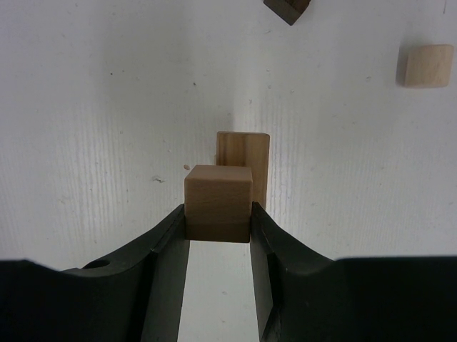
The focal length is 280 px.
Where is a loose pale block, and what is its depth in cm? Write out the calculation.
Pixel: (424, 66)
Endpoints: (428, 88), (430, 45)
Span in the image = √((430 - 428)² + (88 - 45)²) = 43 px
True span ≈ 3.1 cm
Distance = focal length × true span / span in the image = 280 × 3.1 / 43 = 20.2 cm
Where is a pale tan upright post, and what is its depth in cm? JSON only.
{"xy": [250, 153], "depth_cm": 15.8}
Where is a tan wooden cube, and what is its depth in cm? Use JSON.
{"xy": [217, 200], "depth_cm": 13.0}
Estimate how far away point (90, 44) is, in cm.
22.3
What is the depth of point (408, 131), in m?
0.250
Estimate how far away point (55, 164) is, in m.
0.241
